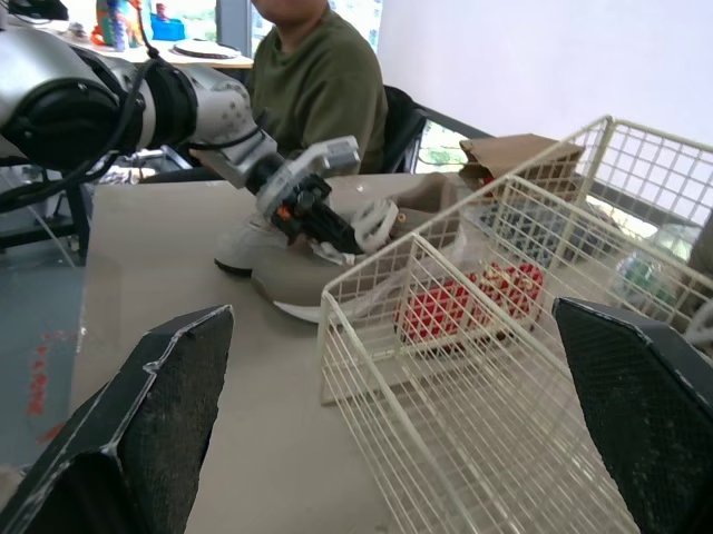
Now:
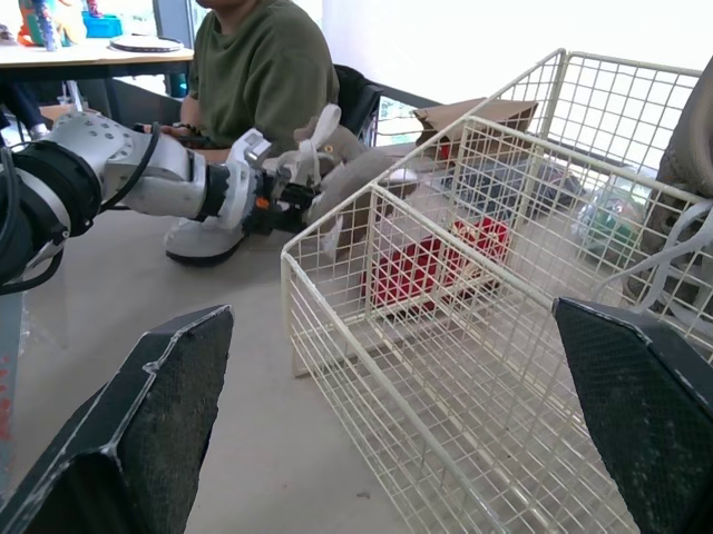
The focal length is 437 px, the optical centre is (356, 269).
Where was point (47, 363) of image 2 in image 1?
[97, 363]
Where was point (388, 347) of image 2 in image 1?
[413, 387]
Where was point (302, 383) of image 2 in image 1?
[328, 411]
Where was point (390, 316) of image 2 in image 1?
[418, 355]
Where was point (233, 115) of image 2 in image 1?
[283, 129]
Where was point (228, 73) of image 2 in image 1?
[283, 89]
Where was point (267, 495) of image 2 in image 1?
[289, 520]
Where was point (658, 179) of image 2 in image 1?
[700, 270]
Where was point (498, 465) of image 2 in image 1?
[512, 519]
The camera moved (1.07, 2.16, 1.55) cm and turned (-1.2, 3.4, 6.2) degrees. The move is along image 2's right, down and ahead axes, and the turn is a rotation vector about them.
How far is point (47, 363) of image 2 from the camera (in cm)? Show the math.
Same point in image 1: (97, 363)
Lens distortion: small
Corrected for the turn = (97, 363) rotated by (1.2, -3.4, -6.2) degrees = (74, 386)
Disparity in x = 74 - 47 = 27 px
Pixels from centre = 74 - 356 = -282 px
Depth = (focal length × move right - pixels from centre × move ahead) / disparity = (437 × 1.07 - (-282) × 1.55) / 27 = (467.59 - (-437.1)) / 27 = 904.69 / 27 = 33.5 cm
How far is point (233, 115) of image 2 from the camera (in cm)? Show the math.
Same point in image 1: (283, 129)
Lens distortion: small
Corrected for the turn = (283, 129) rotated by (1.2, -3.4, -6.2) degrees = (240, 127)
Disparity in y = 127 - 115 = 12 px
Pixels from centre = 127 - 269 = -142 px
Depth = (focal length × move down - pixels from centre × move ahead) / disparity = (437 × 2.16 - (-142) × 1.55) / 12 = (943.92 - (-220.1)) / 12 = 1164.02 / 12 = 97.0 cm
